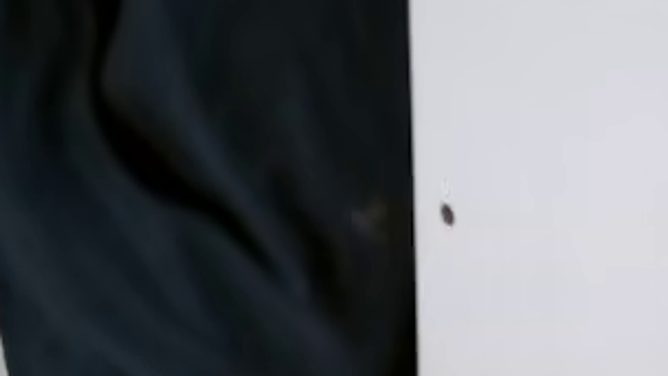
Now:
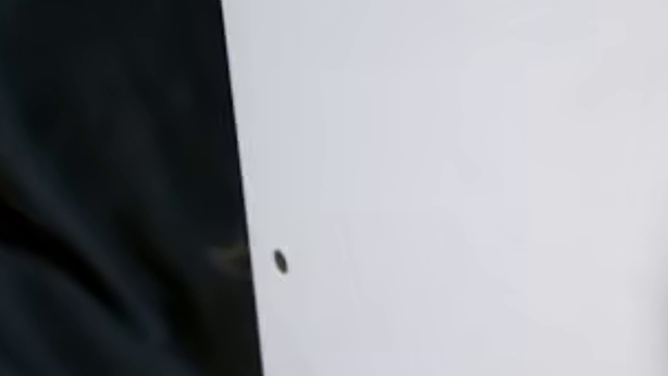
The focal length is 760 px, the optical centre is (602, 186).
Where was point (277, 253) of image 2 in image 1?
[445, 207]
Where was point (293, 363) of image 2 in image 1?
[450, 311]
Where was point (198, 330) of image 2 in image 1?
[336, 287]
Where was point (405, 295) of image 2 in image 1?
[578, 243]
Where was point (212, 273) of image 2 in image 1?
[350, 234]
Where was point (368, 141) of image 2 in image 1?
[553, 98]
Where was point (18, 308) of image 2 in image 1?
[174, 261]
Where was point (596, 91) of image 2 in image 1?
out of view
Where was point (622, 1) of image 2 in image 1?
out of view
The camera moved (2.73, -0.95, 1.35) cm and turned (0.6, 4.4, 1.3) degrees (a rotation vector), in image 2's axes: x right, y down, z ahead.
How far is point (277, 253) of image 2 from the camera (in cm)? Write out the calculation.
Match in image 1: (445, 207)
Lens distortion: small
Without the rotation = (445, 207) rotated by (-0.6, -4.4, -1.3) degrees = (384, 220)
Shift in x = 384 − 277 = 107 px
Pixels from centre = 384 − 602 = -218 px
Depth = (focal length × move right − pixels from centre × move ahead) ÷ shift = (760 × 2.73 − (-218) × 1.35) ÷ 107 = (2074.8 − (-294.3)) ÷ 107 = 2369.1 ÷ 107 = 22.1 cm
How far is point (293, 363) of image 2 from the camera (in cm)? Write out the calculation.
Match in image 1: (450, 311)
Lens distortion: small
Without the rotation = (450, 311) rotated by (-0.6, -4.4, -1.3) degrees = (391, 326)
Shift in x = 391 − 293 = 98 px
Pixels from centre = 391 − 602 = -211 px
Depth = (focal length × move right − pixels from centre × move ahead) ÷ shift = (760 × 2.73 − (-211) × 1.35) ÷ 98 = (2074.8 − (-284.85)) ÷ 98 = 2359.65 ÷ 98 = 24.1 cm
